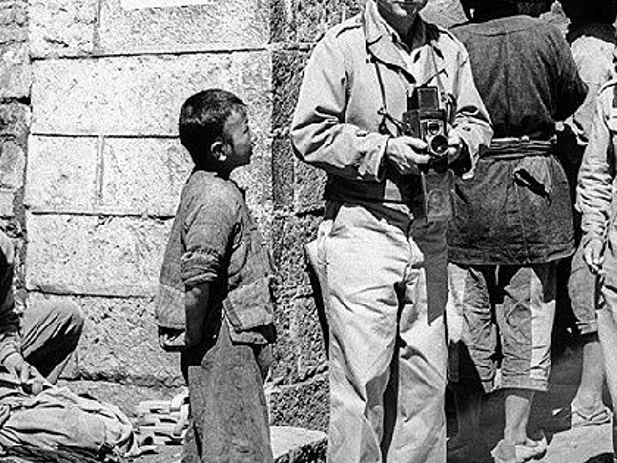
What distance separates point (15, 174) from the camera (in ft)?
25.0

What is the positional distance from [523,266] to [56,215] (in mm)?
2184

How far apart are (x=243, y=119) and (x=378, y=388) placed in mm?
1142

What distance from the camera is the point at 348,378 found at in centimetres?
556

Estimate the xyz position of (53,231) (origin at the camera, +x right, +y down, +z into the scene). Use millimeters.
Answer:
(-1206, 0, 7179)

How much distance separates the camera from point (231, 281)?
5103 millimetres

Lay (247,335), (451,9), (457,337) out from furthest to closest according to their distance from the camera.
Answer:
(451,9)
(457,337)
(247,335)

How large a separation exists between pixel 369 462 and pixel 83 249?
2.16 m

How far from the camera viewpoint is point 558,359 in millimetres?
8642

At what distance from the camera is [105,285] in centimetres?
710

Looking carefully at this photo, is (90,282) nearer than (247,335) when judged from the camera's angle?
No

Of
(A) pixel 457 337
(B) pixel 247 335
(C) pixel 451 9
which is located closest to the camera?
(B) pixel 247 335

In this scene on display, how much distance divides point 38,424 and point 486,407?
3.05 metres

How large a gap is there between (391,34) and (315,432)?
1.85 metres

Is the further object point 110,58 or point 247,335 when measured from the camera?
point 110,58

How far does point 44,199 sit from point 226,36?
124 centimetres

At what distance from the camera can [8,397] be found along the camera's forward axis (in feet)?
19.4

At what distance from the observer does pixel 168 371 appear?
7007 millimetres

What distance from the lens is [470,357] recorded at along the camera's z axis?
694cm

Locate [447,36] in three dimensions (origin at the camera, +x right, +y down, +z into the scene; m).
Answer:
(0.53, -0.75, 5.91)

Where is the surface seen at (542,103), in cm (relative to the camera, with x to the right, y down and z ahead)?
(105, -57, 689)

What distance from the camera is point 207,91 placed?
517cm
